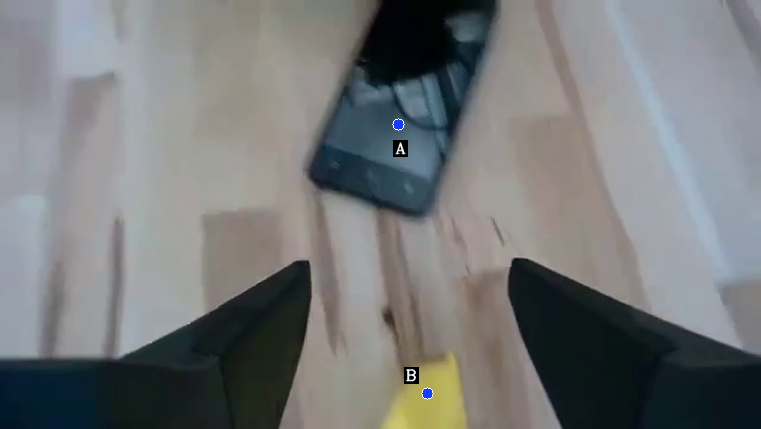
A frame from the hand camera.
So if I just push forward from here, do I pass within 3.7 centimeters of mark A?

yes

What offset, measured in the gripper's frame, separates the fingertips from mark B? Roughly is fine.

right: 1 centimeter, then down: 8 centimeters, then forward: 3 centimeters

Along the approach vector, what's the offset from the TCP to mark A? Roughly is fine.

about 13 centimeters

